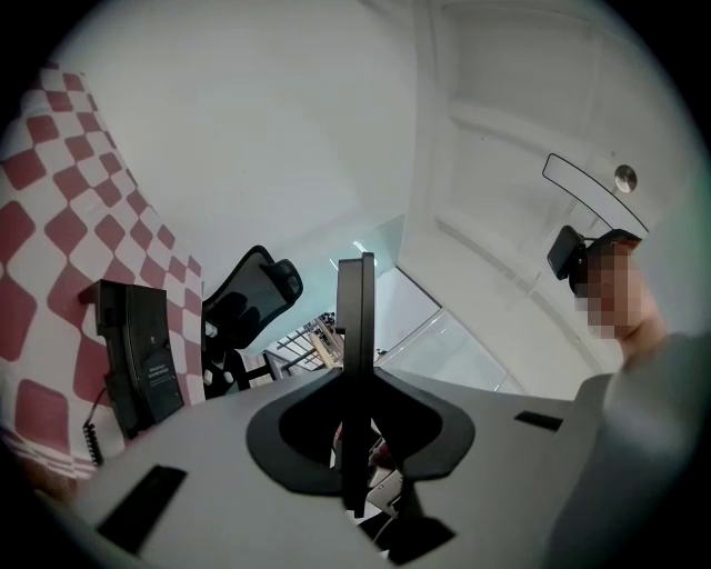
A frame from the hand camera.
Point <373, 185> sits 132 cm from the camera.
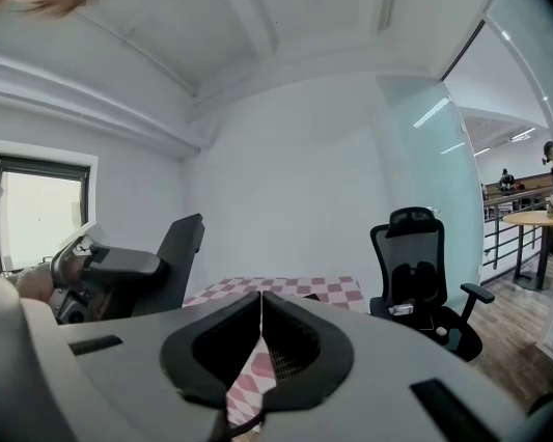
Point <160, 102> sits 127 cm from the camera.
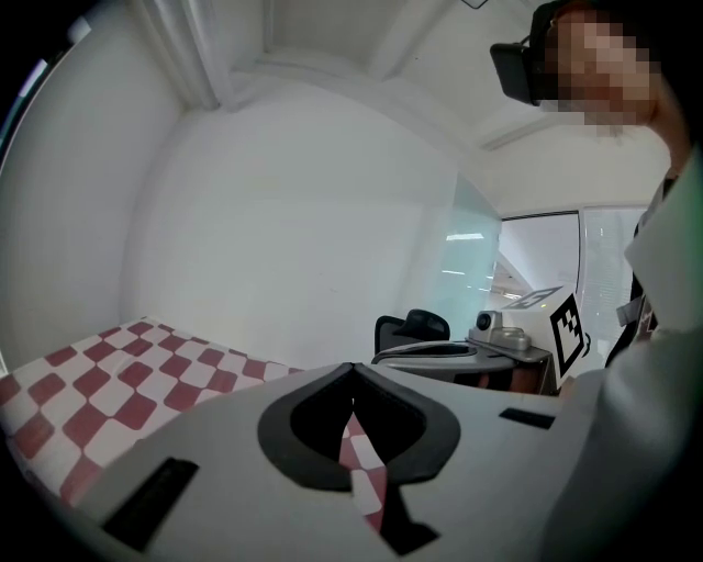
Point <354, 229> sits 108 cm from the camera.
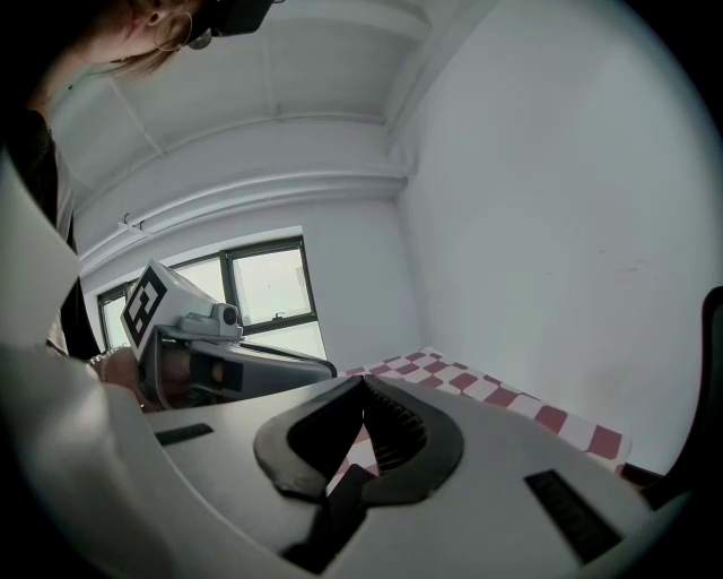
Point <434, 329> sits 156 cm from the camera.
